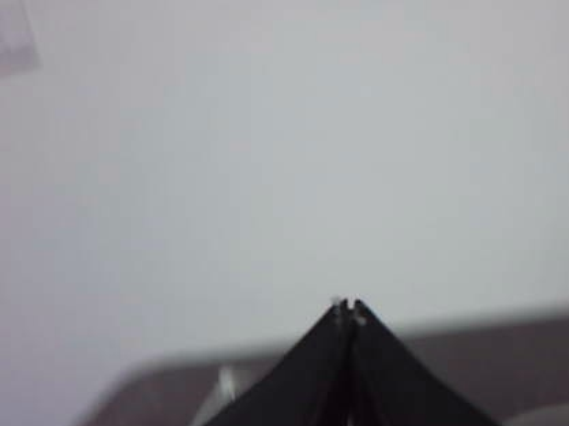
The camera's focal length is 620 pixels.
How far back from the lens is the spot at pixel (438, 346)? It's 814 mm away.
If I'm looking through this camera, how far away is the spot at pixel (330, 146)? It's roughly 805 mm from the lens.
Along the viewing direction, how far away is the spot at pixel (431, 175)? Roughly 781 mm from the viewpoint.
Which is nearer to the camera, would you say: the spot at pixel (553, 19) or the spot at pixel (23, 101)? I'd say the spot at pixel (553, 19).
